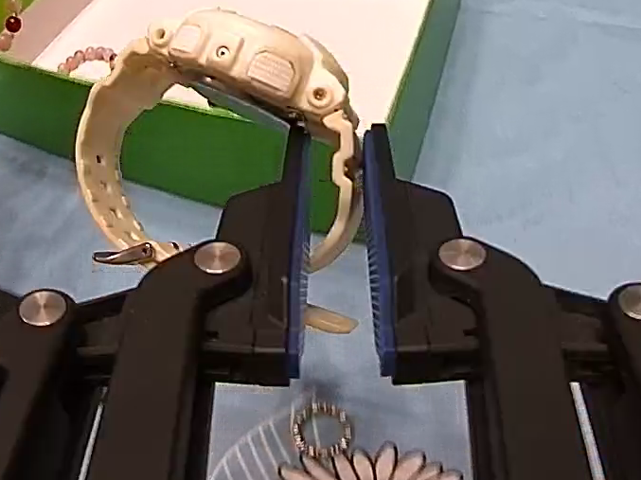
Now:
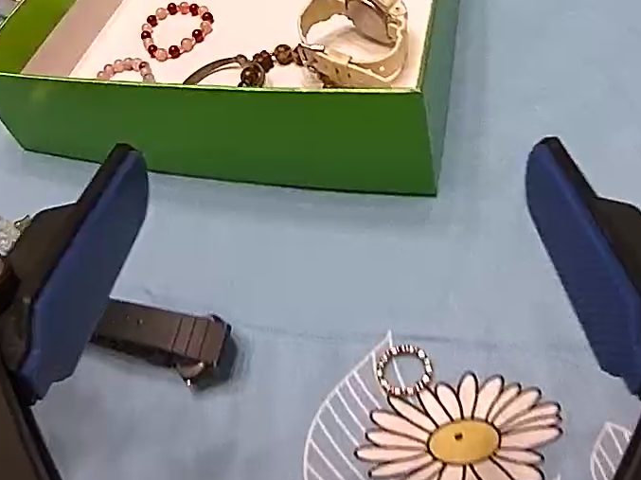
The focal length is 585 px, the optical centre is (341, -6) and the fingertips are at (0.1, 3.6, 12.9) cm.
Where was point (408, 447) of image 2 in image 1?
out of view
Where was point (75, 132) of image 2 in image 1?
[30, 118]
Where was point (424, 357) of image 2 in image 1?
[346, 420]
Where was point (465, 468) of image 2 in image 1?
out of view
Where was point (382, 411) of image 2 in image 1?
[292, 468]
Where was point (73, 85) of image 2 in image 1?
[31, 73]
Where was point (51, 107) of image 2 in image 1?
[9, 90]
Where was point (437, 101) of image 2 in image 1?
[408, 140]
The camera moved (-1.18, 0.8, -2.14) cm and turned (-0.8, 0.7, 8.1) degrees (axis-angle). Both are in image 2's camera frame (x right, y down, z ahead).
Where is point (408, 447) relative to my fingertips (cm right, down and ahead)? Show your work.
In image 1: out of view, so can't triangulate
Depth by eye ≈ 17.1 cm
Right of the camera ≈ 2.6 cm
Down from the camera ≈ 17.2 cm
Offset = (right, down, depth) − fingertips = (2.6, 17.2, 17.1) − (0.1, 3.6, 12.9) = (2.5, 13.6, 4.2) cm
If I closed now, would that point be between the fingertips? no
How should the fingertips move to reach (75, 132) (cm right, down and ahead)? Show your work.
In image 1: (30, 118)
Lens distortion: too large to triangulate
Depth by eye ≈ 30.4 cm
Right of the camera ≈ -15.3 cm
Down from the camera ≈ 7.9 cm
Offset = (right, down, depth) − fingertips = (-15.3, 7.9, 30.4) − (0.1, 3.6, 12.9) = (-15.4, 4.3, 17.5) cm
If I closed now, would that point be between the fingertips? no
